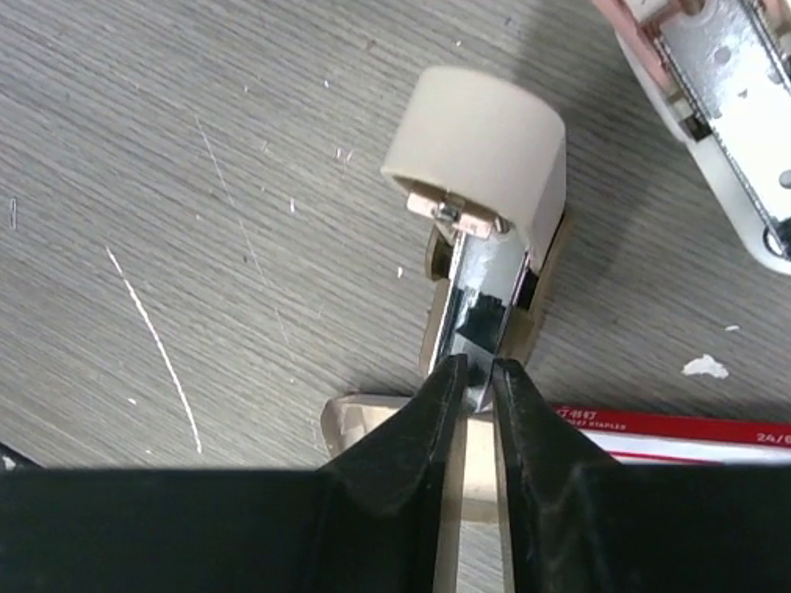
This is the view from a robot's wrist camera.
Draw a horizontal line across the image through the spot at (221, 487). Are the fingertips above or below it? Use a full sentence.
In the image, the fingertips are above the spot at (221, 487).
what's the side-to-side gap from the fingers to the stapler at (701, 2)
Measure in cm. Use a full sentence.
Seen from the wrist camera, the stapler at (701, 2) is offset from the fingertips by 3.7 cm right.
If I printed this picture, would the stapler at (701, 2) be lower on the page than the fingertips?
No.
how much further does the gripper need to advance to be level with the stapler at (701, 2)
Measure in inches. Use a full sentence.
Only counting the approach direction, the stapler at (701, 2) is forward of the fingertip plane by 0.8 in.
